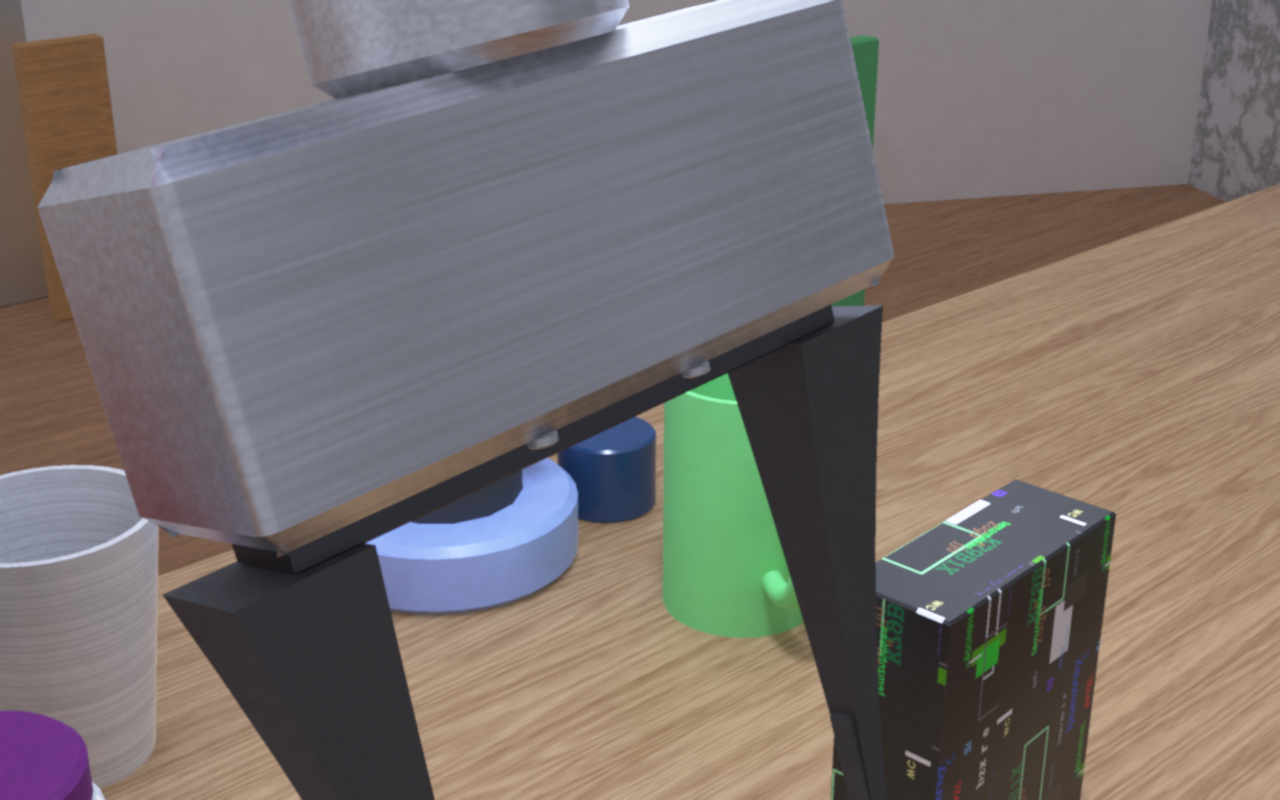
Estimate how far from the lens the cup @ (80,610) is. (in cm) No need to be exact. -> roughly 59 cm
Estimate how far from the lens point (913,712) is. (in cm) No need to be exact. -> roughly 44 cm
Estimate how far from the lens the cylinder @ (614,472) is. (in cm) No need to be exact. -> roughly 82 cm
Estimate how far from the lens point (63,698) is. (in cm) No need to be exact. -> roughly 60 cm
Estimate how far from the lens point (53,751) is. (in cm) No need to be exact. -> roughly 43 cm
